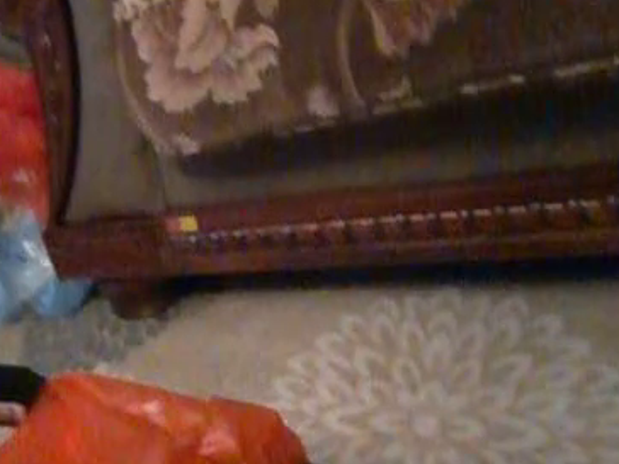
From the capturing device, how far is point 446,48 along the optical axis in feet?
1.915

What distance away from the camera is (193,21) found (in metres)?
0.655

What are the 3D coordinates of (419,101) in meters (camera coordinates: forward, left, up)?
(0.614, -0.114, 0.102)

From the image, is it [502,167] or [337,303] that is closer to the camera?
[502,167]

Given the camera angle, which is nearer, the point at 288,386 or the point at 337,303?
the point at 288,386

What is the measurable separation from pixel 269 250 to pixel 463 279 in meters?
0.296

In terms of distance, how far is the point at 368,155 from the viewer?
2.442 feet

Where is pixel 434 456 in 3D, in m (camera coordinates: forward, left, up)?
(0.638, -0.142, -0.194)

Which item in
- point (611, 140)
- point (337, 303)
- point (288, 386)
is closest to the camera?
point (611, 140)

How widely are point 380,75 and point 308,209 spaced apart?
225 mm

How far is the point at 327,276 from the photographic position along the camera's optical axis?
95.0 centimetres

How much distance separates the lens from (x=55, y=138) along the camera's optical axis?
0.853 m

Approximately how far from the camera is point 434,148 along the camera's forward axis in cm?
71.8

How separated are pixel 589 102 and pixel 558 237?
0.397 feet

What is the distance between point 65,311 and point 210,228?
0.404 metres

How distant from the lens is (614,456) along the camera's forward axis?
593 millimetres

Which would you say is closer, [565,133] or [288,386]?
[565,133]

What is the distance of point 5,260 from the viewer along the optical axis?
1044 mm

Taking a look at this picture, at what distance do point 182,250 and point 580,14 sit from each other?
1.891 ft

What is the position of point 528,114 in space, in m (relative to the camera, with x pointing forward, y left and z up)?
(0.672, -0.247, 0.098)

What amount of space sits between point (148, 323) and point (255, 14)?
51.4cm

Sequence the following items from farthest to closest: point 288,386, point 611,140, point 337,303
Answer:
point 337,303
point 288,386
point 611,140

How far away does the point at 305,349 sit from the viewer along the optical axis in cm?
82.7
